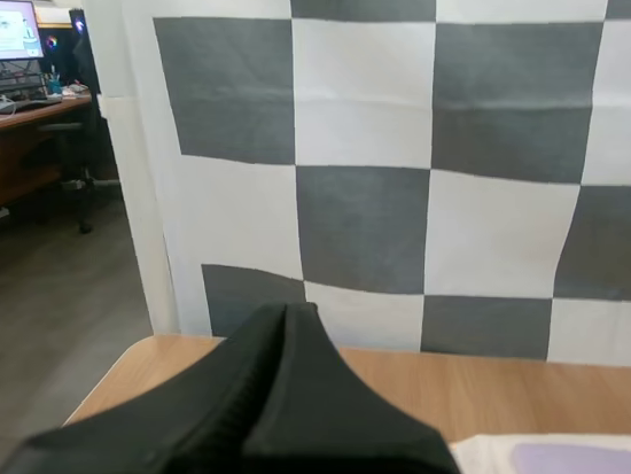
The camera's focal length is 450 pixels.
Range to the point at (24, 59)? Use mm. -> 2817 millimetres
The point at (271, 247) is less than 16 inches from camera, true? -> nope
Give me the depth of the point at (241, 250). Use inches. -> 23 inches
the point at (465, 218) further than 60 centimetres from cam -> nope
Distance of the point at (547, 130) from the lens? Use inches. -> 17 inches
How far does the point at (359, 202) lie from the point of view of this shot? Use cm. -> 52 centimetres
